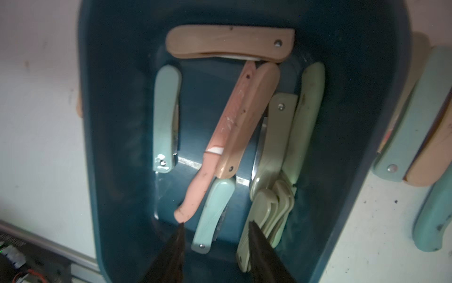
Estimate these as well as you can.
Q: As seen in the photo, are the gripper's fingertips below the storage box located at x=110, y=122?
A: yes
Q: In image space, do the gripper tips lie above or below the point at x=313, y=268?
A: above
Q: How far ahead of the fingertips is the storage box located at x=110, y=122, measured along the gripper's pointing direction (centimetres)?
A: around 5.7 centimetres
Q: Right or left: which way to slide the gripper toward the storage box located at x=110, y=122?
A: left
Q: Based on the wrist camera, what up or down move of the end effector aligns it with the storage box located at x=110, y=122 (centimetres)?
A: up 4.3 centimetres
